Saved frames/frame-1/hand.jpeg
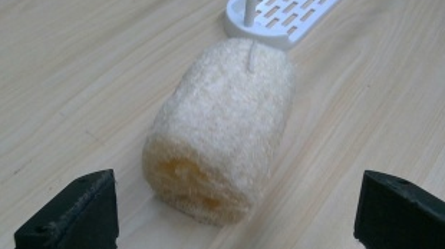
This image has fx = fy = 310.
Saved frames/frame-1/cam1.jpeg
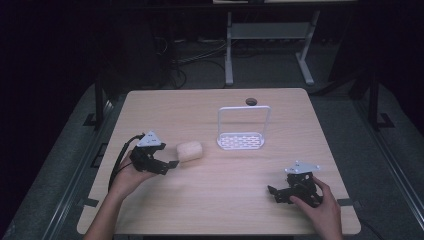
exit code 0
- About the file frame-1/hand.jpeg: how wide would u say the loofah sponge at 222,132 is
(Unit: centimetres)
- 5.6cm
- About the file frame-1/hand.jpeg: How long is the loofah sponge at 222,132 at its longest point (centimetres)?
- 9.9cm
